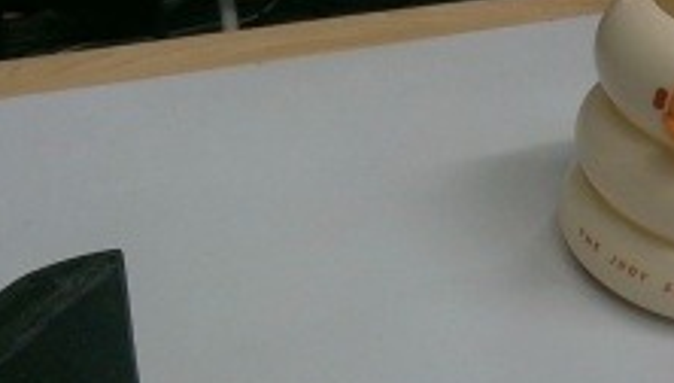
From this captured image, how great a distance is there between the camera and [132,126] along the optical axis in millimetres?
344

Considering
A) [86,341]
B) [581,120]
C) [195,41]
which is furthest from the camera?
[195,41]

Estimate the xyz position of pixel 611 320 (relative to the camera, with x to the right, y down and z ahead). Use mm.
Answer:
(99, 46, 227)

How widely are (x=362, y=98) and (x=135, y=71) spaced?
6.17 inches

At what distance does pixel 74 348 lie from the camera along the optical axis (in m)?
0.076

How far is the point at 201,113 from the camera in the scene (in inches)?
13.88

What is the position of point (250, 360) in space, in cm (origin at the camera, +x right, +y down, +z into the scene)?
(-2.9, 5.6, 22.0)

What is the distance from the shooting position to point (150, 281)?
25.2cm

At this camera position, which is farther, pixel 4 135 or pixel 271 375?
pixel 4 135

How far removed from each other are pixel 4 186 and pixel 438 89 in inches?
8.66

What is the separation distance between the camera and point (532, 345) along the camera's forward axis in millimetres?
220

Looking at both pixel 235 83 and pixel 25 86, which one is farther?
pixel 25 86

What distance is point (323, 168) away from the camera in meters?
0.310

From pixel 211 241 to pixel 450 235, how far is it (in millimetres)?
97

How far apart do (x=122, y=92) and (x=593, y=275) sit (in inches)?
10.46

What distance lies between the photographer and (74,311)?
76mm

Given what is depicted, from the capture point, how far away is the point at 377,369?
214mm

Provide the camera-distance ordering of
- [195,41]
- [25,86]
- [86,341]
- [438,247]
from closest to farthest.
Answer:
[86,341] < [438,247] < [25,86] < [195,41]

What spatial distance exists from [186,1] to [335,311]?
1979mm

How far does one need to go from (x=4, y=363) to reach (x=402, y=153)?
26.3 centimetres

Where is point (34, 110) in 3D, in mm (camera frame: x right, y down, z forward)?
(-155, -40, 360)

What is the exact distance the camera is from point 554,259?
25.3 centimetres

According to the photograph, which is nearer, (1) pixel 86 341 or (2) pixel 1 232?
(1) pixel 86 341
